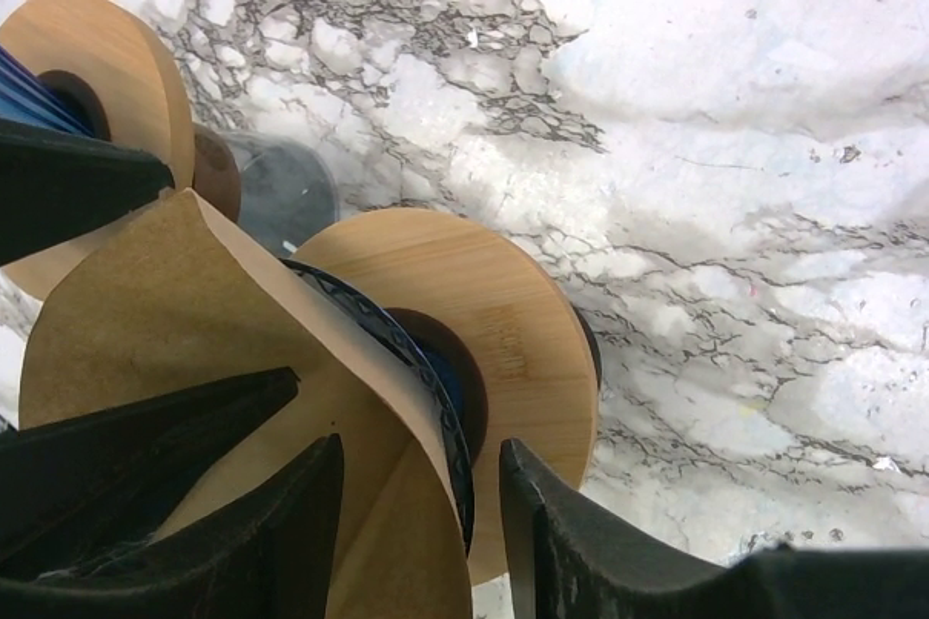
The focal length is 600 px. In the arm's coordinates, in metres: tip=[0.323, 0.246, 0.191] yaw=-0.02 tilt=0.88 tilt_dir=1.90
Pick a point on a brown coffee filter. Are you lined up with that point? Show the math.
Brown coffee filter: at (180, 306)
Going straight down, the gripper lands at: (464, 432)
Error right in the picture ≈ -0.042 m
Error up in the picture ≈ 0.036 m
Picture right, in the arm's axes = (cos(yaw), sin(yaw)) = (cos(-0.02), sin(-0.02)) = (1.000, -0.020)
Picture up, in the arm's axes = (-sin(yaw), cos(yaw)) = (0.020, 1.000)
Move = error right * picture right + error up * picture up = -0.042 * (1.000, -0.020) + 0.036 * (0.020, 1.000) = (-0.041, 0.037) m
Target = tip + move = (0.323, 0.246) + (-0.041, 0.037) = (0.282, 0.283) m
Distance to move = sqrt((-0.041)^2 + 0.037^2) = 0.055 m
Lined up (within 0.02 m)? 0.055 >= 0.02, so no
